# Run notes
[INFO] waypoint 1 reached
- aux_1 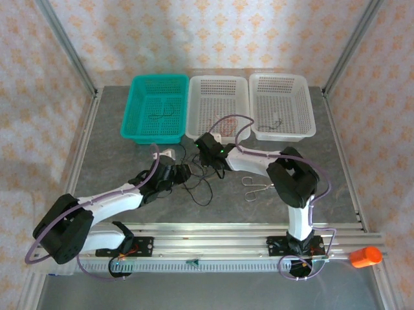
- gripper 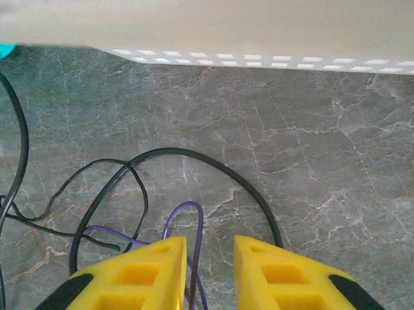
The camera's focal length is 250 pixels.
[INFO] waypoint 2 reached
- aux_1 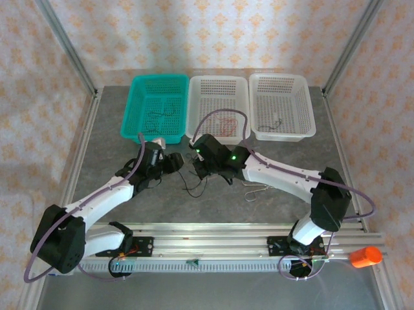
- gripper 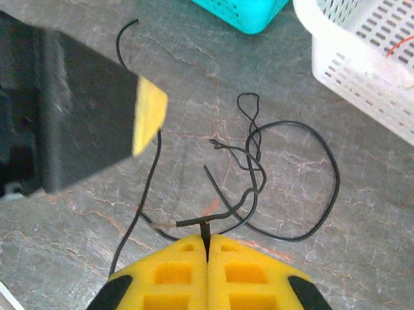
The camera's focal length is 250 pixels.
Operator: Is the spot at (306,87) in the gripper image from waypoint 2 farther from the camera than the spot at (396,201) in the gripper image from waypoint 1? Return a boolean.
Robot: true
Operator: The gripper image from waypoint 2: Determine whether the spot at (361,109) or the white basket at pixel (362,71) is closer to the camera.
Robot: the white basket at pixel (362,71)
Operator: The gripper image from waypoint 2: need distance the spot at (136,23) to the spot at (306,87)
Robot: around 20 centimetres
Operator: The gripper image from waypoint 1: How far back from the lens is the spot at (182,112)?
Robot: around 13 centimetres
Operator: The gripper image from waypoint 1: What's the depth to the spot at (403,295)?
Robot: around 11 centimetres
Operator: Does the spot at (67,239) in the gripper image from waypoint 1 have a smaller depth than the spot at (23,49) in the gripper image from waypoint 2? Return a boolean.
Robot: false
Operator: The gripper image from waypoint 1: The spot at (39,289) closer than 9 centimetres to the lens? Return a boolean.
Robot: false
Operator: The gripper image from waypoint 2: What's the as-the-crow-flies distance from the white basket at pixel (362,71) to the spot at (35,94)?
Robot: around 16 centimetres
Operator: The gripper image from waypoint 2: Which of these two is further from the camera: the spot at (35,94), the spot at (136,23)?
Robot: the spot at (136,23)
